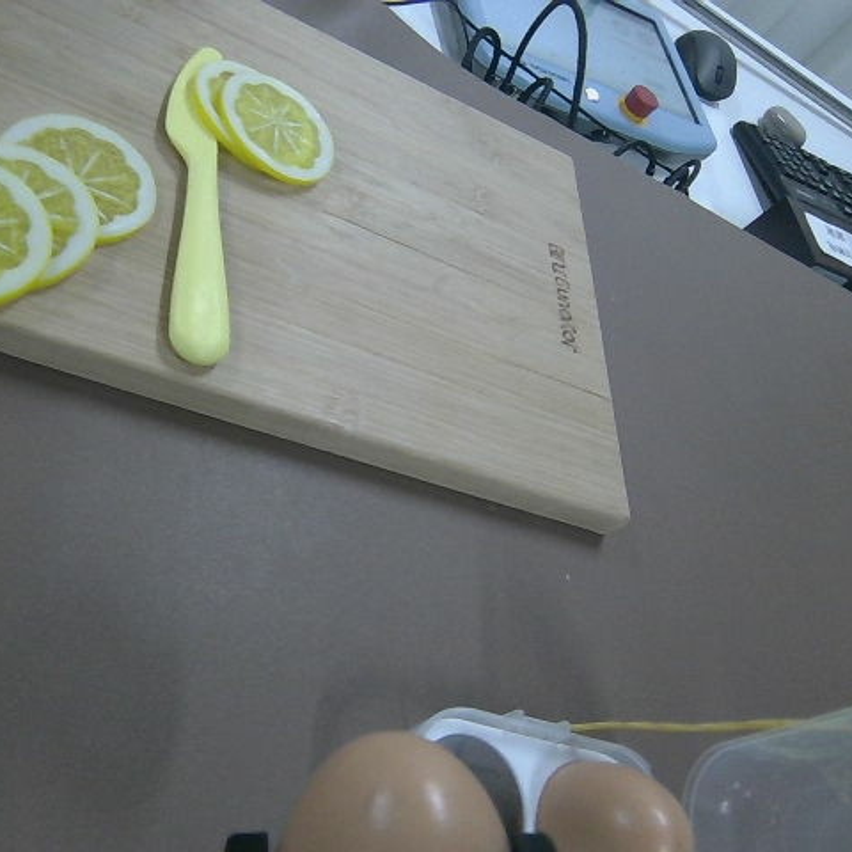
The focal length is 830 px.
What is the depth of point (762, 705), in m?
0.37
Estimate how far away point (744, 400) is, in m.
0.48
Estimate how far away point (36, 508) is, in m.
0.26
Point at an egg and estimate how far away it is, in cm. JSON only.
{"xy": [391, 790], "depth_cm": 14.9}
